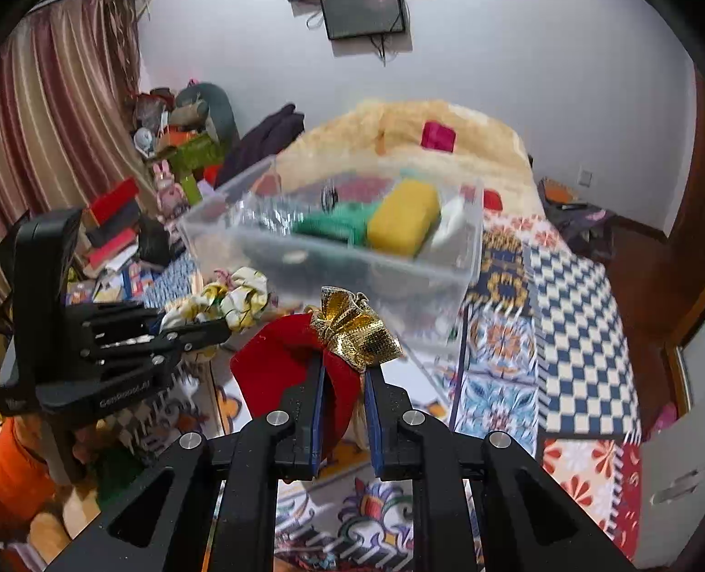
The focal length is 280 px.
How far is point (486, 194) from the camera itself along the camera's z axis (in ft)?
1.669

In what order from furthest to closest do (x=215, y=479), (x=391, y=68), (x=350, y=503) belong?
(x=391, y=68)
(x=350, y=503)
(x=215, y=479)

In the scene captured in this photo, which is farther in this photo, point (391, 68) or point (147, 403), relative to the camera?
point (391, 68)

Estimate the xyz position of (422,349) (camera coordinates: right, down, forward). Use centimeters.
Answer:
(5.2, 4.7, 20.1)

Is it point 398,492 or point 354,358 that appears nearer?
point 354,358

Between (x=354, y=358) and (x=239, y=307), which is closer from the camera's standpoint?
(x=354, y=358)

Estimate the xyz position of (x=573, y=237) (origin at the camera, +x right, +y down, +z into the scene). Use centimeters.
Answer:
(105.3, -24.0, 102.3)

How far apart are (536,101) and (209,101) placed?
6.197ft

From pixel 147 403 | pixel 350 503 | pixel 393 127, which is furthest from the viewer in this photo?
pixel 393 127

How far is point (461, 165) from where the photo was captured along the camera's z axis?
1.895 ft

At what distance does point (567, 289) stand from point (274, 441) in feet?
0.985

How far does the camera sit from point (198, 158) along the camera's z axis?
1.392 meters

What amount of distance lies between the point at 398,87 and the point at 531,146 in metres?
0.784

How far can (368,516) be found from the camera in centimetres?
12.0

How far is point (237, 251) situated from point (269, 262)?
3.2 centimetres

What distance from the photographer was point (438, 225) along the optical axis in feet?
0.648

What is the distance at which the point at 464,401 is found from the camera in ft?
0.552

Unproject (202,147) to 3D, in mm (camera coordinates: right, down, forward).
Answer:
(-906, -860, 1399)

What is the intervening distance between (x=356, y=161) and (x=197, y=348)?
0.607m

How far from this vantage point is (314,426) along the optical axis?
75 mm

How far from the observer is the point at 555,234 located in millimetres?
387

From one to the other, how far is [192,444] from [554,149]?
1.776m

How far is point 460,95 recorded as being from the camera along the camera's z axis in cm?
113.6
